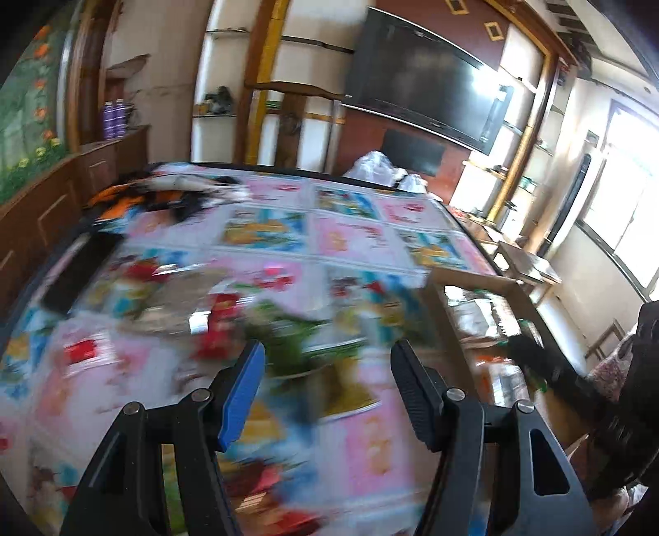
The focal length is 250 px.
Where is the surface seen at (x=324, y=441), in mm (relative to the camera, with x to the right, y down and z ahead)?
(-3, 129, 170)

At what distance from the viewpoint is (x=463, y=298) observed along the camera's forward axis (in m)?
0.301

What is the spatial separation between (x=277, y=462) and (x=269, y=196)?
1.442 feet

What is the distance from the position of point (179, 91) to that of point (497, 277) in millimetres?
1772

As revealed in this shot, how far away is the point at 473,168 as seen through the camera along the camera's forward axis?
5.713 ft

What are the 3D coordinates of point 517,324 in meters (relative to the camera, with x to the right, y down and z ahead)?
(0.277, 0.069, 0.290)

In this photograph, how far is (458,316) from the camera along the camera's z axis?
0.280 meters

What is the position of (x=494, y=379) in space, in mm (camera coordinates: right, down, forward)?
(180, 110, 214)

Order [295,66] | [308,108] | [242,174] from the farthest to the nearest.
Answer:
[308,108]
[295,66]
[242,174]

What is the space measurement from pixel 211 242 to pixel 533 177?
9.004 ft

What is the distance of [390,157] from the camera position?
1572mm

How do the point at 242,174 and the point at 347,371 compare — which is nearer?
the point at 347,371

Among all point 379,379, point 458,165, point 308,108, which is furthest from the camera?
point 458,165

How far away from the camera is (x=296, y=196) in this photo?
1.602 feet

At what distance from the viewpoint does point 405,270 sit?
1.220 feet

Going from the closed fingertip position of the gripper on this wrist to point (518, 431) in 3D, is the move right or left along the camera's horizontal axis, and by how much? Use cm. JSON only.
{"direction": "right", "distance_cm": 5.7}

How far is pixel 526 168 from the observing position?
1.659 meters

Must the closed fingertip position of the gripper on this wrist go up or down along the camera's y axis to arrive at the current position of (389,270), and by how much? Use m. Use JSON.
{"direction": "up", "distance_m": 0.046}

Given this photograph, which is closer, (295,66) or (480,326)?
(480,326)

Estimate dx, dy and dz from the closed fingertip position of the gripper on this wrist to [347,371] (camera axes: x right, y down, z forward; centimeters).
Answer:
(1.6, 4.0, 6.2)

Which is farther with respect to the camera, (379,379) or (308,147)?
(308,147)

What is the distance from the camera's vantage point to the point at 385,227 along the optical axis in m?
0.467

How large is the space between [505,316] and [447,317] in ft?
0.391

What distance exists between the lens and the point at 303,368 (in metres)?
0.210

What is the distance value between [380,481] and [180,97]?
182.2cm

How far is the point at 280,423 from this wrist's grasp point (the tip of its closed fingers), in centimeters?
9.9

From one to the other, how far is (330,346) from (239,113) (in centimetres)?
140.4
